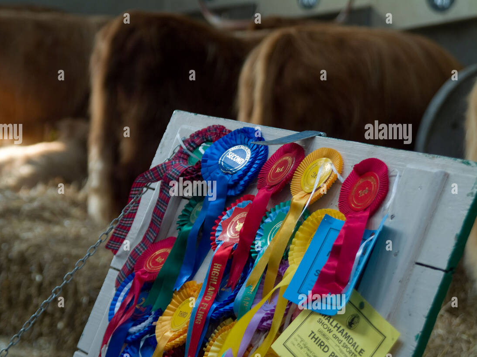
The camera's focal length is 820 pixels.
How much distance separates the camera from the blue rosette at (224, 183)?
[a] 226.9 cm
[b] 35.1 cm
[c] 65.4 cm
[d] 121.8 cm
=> d
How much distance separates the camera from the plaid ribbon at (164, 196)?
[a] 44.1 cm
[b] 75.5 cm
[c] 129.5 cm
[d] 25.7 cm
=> c
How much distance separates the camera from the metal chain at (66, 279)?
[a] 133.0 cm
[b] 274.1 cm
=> a
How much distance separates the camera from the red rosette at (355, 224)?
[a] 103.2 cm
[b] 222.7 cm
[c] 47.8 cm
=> a
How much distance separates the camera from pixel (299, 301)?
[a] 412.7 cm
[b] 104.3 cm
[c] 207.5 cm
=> b
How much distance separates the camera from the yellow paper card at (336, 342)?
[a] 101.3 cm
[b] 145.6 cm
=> a
